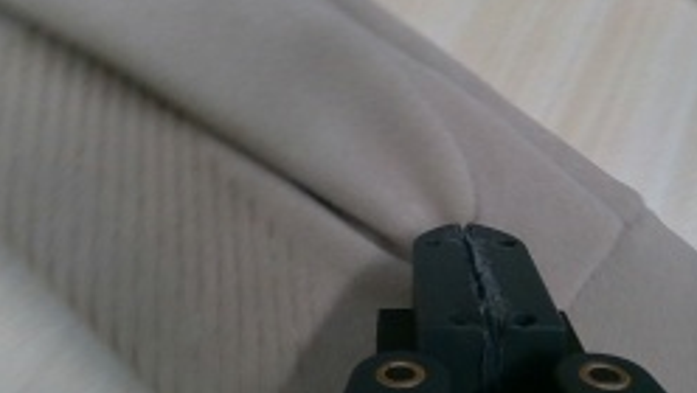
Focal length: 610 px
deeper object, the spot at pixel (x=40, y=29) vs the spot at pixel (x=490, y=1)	spot at pixel (x=490, y=1)
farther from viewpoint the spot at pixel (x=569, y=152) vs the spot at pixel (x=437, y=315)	spot at pixel (x=569, y=152)
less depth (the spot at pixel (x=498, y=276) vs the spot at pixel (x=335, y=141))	spot at pixel (x=498, y=276)
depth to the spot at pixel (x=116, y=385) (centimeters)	9.9
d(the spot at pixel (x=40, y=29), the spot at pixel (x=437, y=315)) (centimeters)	8.3
